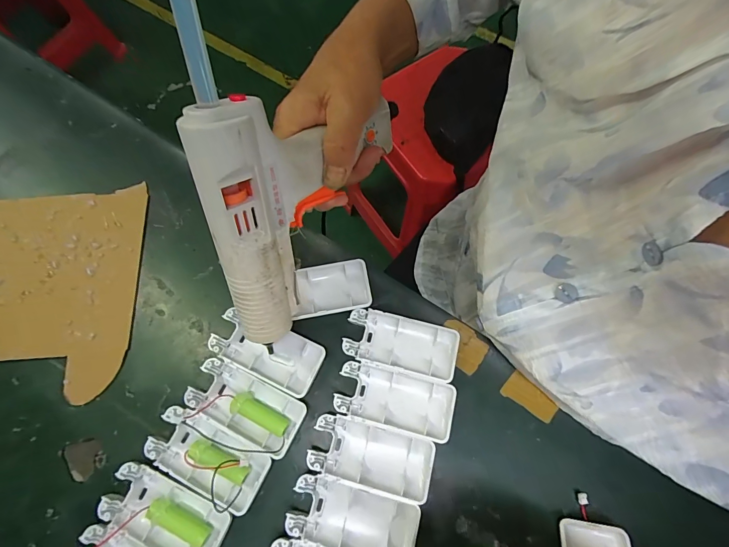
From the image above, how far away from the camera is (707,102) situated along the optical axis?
0.151 m

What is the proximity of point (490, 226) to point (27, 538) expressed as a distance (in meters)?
0.421

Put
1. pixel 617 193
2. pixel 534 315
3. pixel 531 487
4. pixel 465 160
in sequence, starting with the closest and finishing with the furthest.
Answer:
pixel 617 193 < pixel 534 315 < pixel 531 487 < pixel 465 160

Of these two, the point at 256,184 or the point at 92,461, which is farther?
the point at 92,461

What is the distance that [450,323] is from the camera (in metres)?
0.324

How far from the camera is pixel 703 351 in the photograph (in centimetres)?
17.7

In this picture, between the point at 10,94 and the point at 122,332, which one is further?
the point at 10,94

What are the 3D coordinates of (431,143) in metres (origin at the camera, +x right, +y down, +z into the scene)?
(0.131, -0.255, 0.707)

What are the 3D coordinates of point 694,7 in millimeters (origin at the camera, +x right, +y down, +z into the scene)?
(138, -112, 152)

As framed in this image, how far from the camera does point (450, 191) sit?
70.1cm

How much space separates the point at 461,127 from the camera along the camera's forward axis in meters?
0.659

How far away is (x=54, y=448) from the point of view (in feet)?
0.971

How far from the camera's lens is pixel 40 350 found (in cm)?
31.4

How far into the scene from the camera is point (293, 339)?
0.318 m

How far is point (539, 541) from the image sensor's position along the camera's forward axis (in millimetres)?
272

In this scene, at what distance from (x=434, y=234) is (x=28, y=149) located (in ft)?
1.496

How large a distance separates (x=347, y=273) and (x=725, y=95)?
0.257 metres

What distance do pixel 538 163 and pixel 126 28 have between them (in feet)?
4.936

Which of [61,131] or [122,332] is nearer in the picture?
[122,332]

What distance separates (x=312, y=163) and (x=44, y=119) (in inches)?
13.80

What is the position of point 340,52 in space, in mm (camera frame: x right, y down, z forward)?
(-16, -152, 248)

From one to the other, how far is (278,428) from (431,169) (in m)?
0.538

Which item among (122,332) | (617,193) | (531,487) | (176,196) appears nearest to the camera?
(617,193)
